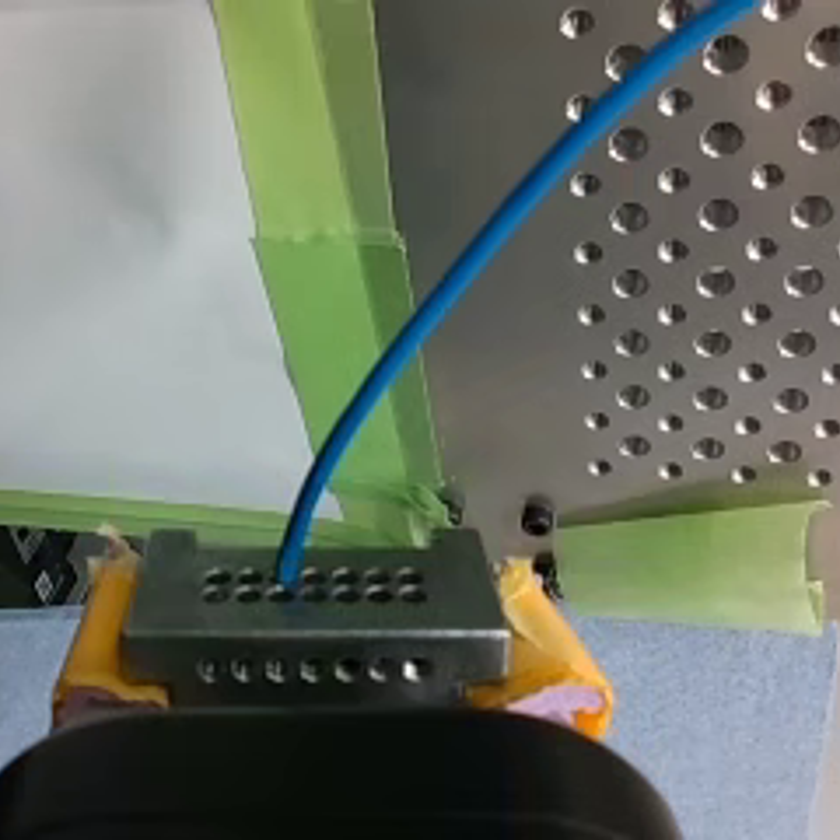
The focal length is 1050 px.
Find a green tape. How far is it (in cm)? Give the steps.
Pixel: (694, 568)
Edge pixels: (561, 567), (806, 567)
Size in pixels = 806 - 561 = 245 px
Physical size ≈ 7.4 cm
Depth = focal length · physical size / size in pixels = 1050 · 7.4 / 245 = 31.7 cm
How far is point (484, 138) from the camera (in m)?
0.253
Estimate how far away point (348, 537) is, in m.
0.392
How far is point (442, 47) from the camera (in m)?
0.240
